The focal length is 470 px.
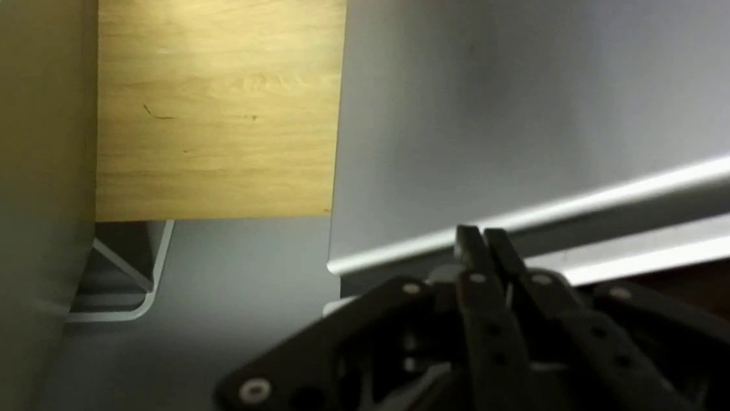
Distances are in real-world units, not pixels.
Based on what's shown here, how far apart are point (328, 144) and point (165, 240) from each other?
63.1 cm

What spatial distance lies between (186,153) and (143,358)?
0.519 meters

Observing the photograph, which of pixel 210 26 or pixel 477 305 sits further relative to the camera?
pixel 210 26

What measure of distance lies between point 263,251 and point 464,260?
103.6cm

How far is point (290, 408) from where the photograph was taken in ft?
0.285

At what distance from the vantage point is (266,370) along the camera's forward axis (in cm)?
9.6

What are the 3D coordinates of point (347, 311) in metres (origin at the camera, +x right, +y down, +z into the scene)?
(-0.004, 0.026, 0.116)

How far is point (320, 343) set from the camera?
0.103 metres

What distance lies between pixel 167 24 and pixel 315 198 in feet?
1.187

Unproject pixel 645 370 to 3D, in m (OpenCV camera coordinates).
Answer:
(0.052, 0.030, 0.084)

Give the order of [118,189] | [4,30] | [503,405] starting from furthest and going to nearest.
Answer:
1. [118,189]
2. [4,30]
3. [503,405]

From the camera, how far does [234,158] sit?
74.1cm

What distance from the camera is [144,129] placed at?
69.1 centimetres

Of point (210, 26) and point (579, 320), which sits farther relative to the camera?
point (210, 26)

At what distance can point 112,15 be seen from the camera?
54.2 centimetres

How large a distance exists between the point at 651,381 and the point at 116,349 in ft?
3.715

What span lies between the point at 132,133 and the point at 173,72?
14.5 centimetres

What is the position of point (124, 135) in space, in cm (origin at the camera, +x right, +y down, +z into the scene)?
(-34.4, -10.0, 70.1)

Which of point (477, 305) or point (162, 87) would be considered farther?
point (162, 87)

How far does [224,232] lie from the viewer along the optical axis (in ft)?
3.825

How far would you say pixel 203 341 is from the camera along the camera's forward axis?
1020 mm

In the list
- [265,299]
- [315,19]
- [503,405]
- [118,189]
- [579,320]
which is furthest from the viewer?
[265,299]

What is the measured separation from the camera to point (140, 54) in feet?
1.916
